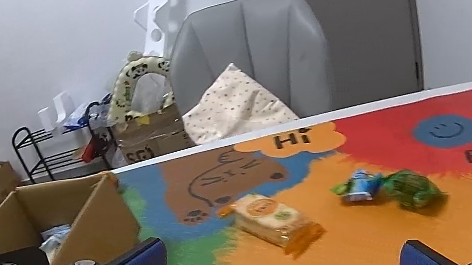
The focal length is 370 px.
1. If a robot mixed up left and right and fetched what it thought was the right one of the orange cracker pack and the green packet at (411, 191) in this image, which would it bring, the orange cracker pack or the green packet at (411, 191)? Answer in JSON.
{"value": "the orange cracker pack"}
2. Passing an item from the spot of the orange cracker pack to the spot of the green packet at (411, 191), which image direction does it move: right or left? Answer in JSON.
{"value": "right"}
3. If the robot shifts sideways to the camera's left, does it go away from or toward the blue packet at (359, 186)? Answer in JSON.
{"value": "away from"}
